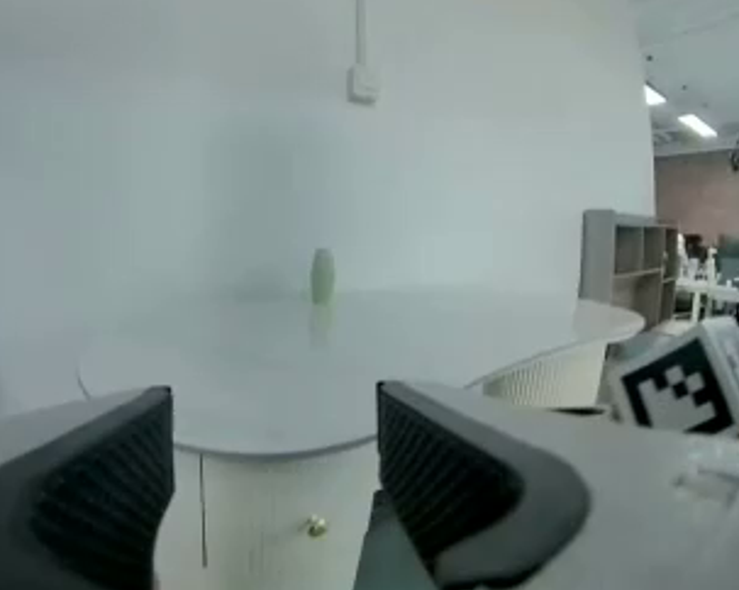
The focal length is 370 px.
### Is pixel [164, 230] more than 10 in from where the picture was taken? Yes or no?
Yes

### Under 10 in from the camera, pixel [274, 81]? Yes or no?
No

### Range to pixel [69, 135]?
23.0 in

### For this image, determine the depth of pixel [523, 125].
50.3 in

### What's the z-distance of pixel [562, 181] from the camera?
56.6 in

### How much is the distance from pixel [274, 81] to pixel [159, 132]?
12.8 in

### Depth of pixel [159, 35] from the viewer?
24.6 in

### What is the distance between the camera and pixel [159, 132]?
27.1 in

